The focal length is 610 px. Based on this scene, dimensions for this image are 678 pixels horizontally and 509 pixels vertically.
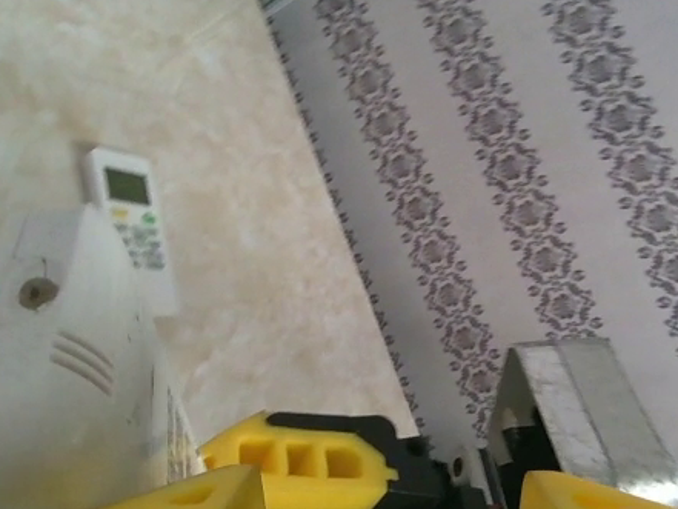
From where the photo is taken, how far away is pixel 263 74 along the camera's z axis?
2.414ft

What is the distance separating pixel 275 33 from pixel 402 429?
0.564 meters

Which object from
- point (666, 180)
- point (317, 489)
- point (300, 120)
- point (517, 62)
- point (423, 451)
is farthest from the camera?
point (300, 120)

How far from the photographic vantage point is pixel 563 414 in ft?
0.396

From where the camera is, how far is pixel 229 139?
24.88 inches

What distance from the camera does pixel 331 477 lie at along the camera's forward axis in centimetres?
17.7

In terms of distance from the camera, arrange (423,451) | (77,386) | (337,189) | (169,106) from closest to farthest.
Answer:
(77,386) < (423,451) < (169,106) < (337,189)

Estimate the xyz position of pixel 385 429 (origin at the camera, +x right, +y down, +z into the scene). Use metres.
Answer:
(0.014, 0.054, 0.183)

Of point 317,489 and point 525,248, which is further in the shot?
point 525,248

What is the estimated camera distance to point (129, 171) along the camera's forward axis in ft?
1.581

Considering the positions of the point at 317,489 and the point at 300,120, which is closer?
the point at 317,489

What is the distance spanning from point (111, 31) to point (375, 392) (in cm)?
44.6

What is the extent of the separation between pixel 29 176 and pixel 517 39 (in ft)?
1.766

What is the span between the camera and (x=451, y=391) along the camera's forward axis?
0.780m

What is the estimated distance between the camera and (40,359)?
0.075 m

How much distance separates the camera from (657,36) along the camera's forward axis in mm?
626

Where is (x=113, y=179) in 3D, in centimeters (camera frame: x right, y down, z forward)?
(-16.7, -5.6, 46.6)

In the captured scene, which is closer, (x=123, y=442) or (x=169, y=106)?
(x=123, y=442)

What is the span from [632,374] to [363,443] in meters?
0.598

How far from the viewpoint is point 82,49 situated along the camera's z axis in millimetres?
511

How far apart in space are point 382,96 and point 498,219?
224mm

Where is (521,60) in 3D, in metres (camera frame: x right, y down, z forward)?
(0.215, -0.227, 0.701)

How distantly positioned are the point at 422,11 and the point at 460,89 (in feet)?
0.366
